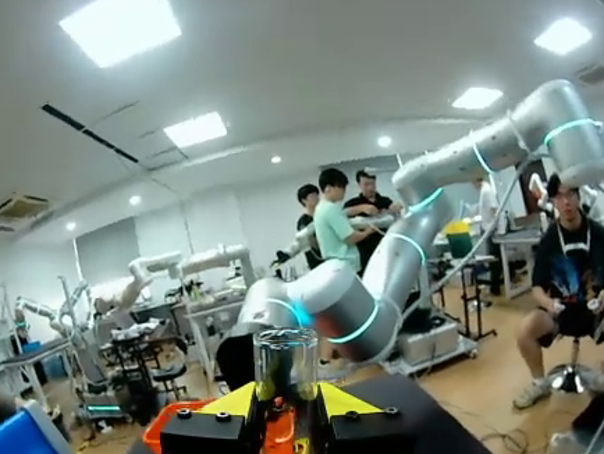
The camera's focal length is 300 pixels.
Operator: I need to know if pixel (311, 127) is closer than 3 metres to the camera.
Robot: No.
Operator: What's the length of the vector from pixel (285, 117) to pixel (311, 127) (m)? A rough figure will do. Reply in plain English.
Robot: 0.6 metres or so.
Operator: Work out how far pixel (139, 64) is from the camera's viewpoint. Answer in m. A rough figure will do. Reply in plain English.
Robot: Estimated at 1.6 metres.
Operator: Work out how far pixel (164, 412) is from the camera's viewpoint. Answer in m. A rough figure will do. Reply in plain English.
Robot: About 0.5 metres from the camera.
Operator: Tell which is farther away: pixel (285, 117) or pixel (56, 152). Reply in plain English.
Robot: It would be pixel (285, 117).
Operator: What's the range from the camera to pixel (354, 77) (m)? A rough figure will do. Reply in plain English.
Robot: I'd estimate 2.7 metres.
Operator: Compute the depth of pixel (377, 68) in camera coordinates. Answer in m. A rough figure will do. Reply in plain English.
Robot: About 2.6 metres.
